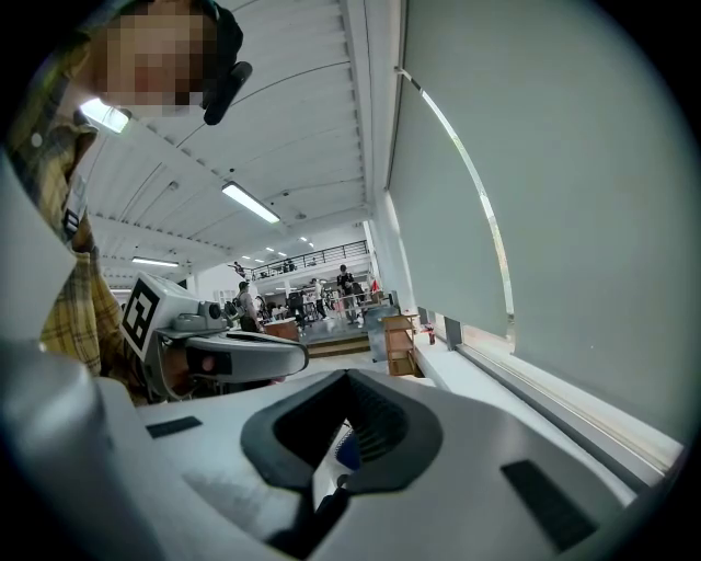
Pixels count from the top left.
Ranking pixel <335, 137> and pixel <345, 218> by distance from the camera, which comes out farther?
pixel <345, 218>
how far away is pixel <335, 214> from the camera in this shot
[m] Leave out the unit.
3.38
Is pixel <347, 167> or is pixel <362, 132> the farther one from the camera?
pixel <347, 167>
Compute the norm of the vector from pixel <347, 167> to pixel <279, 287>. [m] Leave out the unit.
4.29
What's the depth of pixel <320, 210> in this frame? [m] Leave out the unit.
3.15
